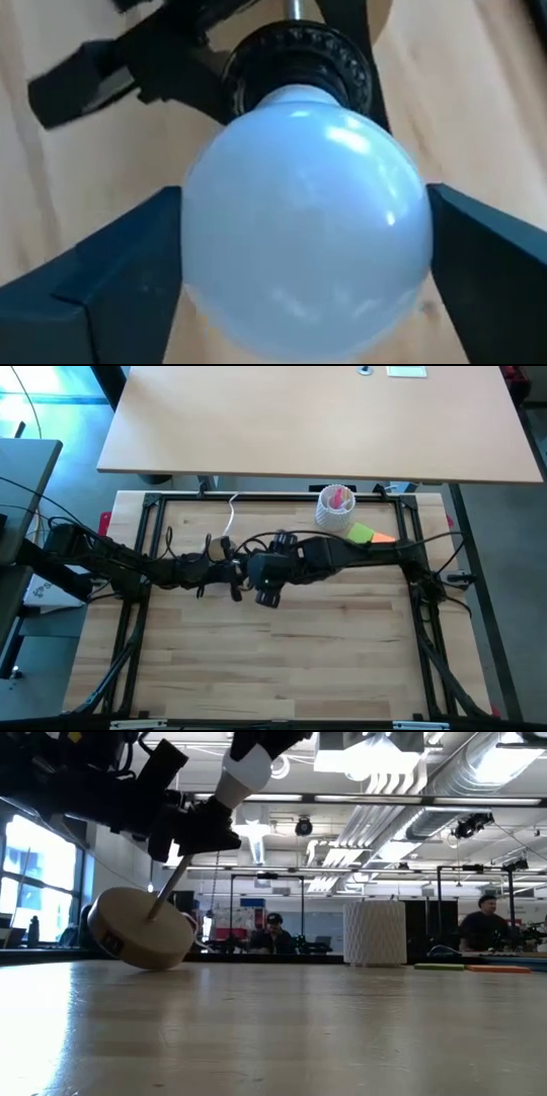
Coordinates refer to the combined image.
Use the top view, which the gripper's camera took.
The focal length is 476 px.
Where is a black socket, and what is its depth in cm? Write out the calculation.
Position in the image: (252, 65)
Opposite edges: (226, 67), (372, 67)
Span in the image = 372 - 226 = 146 px
Physical span ≈ 5.3 cm
Depth = focal length · physical span / span in the image = 476 · 5.3 / 146 = 17.3 cm
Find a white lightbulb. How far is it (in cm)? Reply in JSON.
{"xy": [307, 225], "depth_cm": 9.2}
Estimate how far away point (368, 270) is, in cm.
9.2
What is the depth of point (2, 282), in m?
0.302
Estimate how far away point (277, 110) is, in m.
0.102
